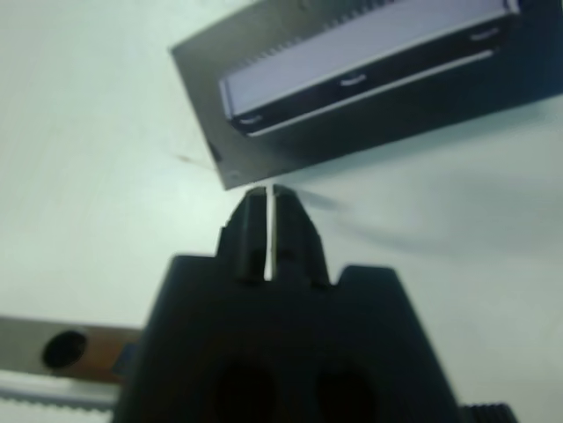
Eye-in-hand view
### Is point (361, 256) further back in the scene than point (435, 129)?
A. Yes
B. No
A

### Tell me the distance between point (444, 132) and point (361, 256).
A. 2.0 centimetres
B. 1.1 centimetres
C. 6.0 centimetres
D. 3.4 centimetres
C

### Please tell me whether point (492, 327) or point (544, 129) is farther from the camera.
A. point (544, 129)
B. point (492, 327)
B

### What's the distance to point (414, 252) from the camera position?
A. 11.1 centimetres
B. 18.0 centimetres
A

